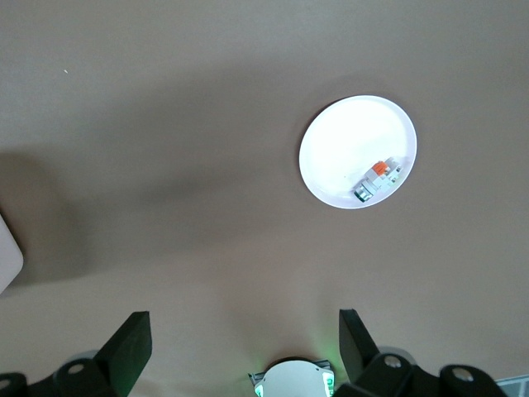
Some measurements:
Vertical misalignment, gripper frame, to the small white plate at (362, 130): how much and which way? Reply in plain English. You need 5.1 inches up.
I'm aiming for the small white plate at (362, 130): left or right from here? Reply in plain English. Easy: right.
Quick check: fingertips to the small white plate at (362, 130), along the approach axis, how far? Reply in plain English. 13.7 inches ahead.
